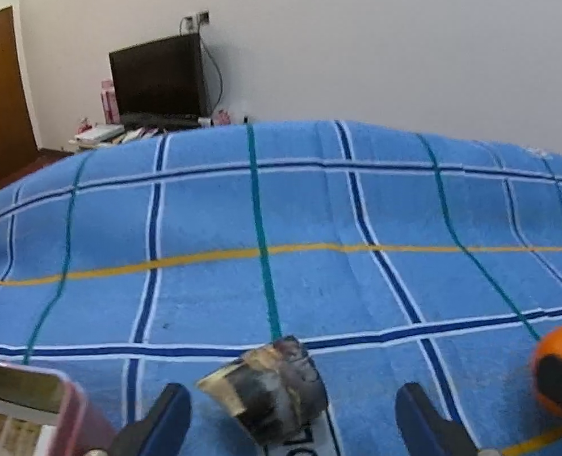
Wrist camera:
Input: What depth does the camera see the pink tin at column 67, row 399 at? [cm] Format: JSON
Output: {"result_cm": 9.7}
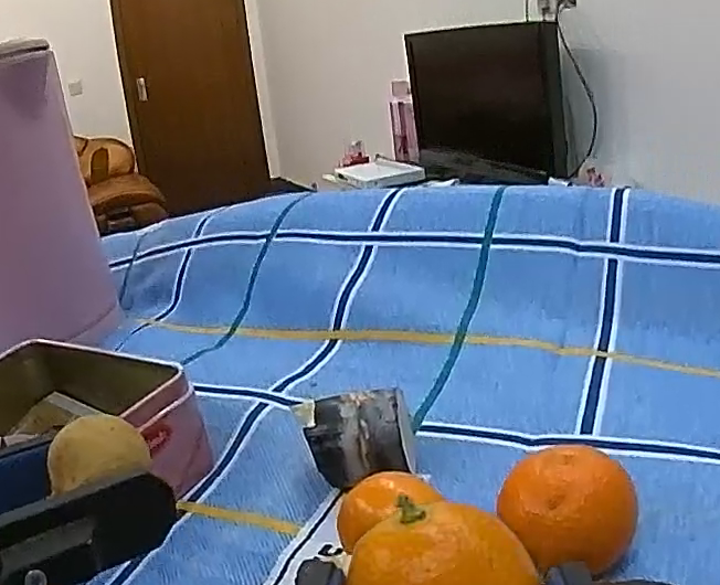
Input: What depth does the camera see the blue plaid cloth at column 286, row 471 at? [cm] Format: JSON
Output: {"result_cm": 28.2}
